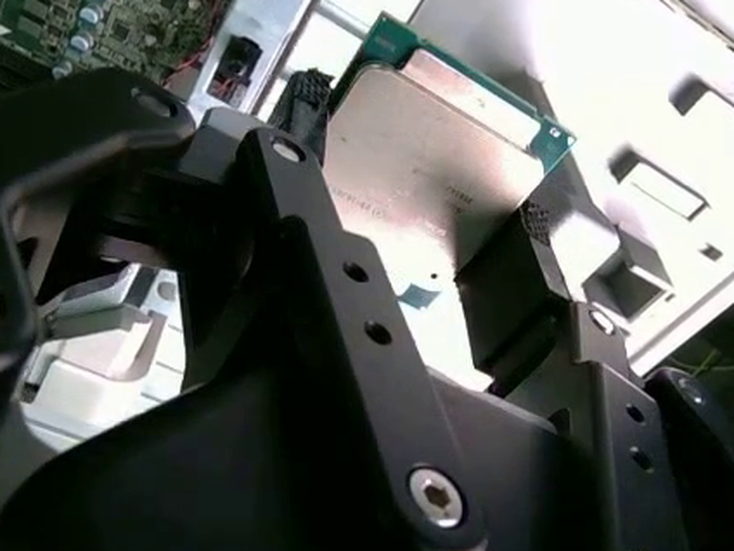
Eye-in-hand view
[request] How far away does the spot at pixel (388,61) sit from the point where this was shot?
[reply] 14.1cm
[request] How far does the camera sit from the spot at pixel (199,512)?
[reply] 6.3cm
[request] Can you measure the spot at pixel (506,97) to the spot at pixel (656,229)?
[reply] 32.0cm
[request] How far into the scene is the spot at pixel (262,373), counting from the camera?
[reply] 8.2cm
[request] I need the depth offset of the spot at pixel (506,97) relative to the spot at pixel (239,162), please.
[reply] 2.8cm
